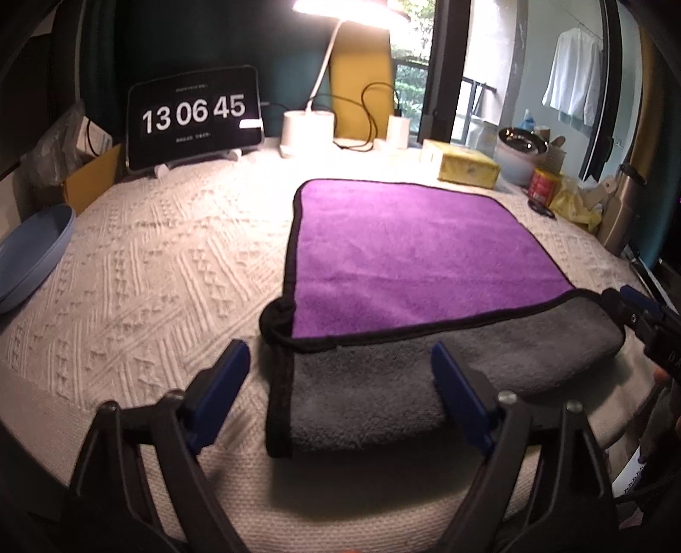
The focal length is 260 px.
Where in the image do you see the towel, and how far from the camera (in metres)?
(408, 255), 0.214 metres

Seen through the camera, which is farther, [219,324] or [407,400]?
[219,324]

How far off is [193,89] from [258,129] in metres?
0.15

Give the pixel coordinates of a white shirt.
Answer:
(574,78)

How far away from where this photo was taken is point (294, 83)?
0.38 metres

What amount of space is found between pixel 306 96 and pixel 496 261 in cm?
42.3

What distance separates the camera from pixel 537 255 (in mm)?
238

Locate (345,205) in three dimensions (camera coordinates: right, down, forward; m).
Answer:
(0.007, -0.074, 0.273)

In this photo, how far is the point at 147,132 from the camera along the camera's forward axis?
303 millimetres

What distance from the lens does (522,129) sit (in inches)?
16.19

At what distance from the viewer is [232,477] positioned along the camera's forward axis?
8.5cm

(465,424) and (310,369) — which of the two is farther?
(310,369)

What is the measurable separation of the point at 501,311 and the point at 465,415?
119mm

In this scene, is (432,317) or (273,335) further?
(432,317)

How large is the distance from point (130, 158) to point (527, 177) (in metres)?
0.74

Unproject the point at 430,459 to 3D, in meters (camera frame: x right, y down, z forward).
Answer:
(0.045, 0.090, 0.099)

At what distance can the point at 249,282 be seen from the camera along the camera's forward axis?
18.1 centimetres

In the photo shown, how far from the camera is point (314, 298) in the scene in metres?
0.17

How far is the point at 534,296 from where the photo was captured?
0.19 metres
